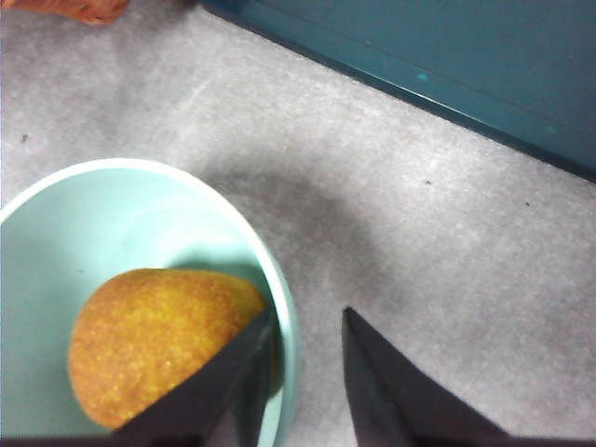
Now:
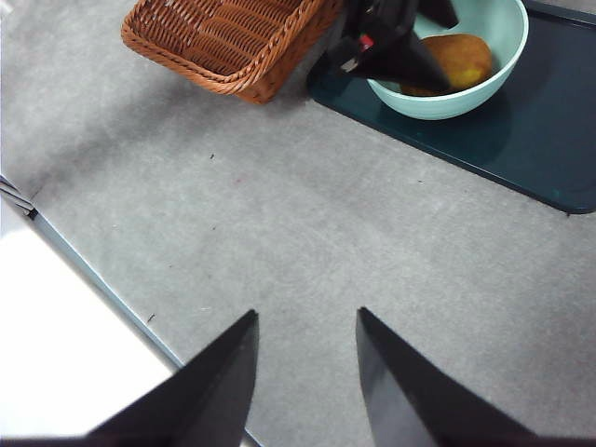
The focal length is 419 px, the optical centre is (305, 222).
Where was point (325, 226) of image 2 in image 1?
hidden
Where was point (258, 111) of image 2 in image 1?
[101, 38]
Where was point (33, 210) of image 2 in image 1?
out of view
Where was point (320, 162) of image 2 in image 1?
[226, 144]
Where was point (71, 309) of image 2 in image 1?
out of view
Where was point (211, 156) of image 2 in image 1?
[24, 139]
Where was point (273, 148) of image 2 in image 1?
[133, 117]
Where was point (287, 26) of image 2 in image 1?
out of view
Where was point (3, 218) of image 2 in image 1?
out of view
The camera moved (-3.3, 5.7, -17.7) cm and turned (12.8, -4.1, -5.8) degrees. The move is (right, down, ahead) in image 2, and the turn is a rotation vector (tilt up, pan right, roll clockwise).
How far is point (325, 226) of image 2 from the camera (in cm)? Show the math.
In image 1: hidden, so can't triangulate
Depth by eye ≈ 34.0 cm
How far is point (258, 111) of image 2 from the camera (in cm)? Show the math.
In image 1: (101, 38)
Lens distortion: small
With the camera's turn undone = (101, 38) rotated by (-12.8, 4.1, 5.8) degrees = (163, 129)
Parallax in x = 163 − 258 = -95 px
Pixels from centre = 163 − 305 = -142 px
Depth = (focal length × move right − pixels from centre × move ahead) ÷ parallax = (419 × (-3.3) − (-142) × (-17.7)) ÷ (-95) = (-1382.7 − 2513.4) ÷ (-95) = -3896.1 ÷ (-95) = 41.0 cm
